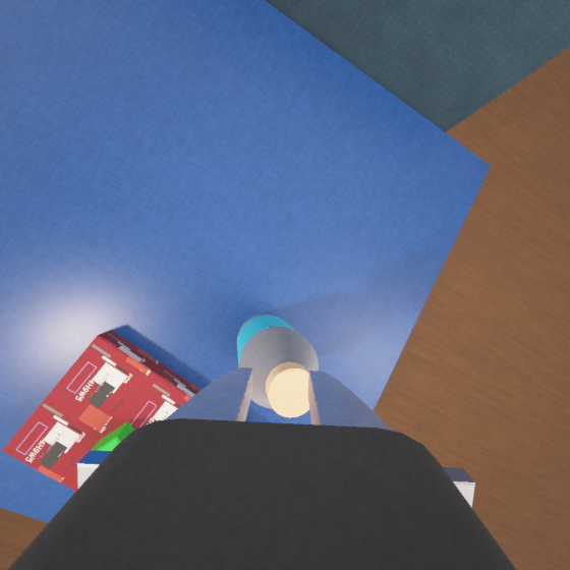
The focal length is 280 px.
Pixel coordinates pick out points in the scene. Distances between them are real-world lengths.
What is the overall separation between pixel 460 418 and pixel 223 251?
4.902 feet

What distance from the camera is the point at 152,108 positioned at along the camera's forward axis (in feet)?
0.953

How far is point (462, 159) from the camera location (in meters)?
0.361

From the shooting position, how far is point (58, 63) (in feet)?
0.899

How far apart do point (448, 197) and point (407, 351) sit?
104.1 centimetres

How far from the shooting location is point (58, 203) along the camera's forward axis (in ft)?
0.905

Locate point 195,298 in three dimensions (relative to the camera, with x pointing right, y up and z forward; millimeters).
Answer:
(-96, -15, 302)

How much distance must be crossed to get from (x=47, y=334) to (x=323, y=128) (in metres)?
0.364

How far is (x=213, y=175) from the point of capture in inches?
11.93

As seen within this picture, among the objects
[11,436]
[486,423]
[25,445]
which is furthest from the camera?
[486,423]

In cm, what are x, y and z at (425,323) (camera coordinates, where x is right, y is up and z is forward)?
(63.7, -17.3, 126.8)

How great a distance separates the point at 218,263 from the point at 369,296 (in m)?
0.183

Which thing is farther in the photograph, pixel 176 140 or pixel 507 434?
pixel 507 434

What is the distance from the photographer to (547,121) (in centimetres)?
137.6

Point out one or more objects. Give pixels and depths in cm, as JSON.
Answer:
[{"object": "book", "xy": [97, 405], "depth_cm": 25.9}, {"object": "bottle", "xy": [278, 358], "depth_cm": 18.9}]

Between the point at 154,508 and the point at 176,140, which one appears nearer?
the point at 154,508

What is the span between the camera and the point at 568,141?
140.2 centimetres

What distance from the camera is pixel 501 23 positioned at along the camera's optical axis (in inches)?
14.68
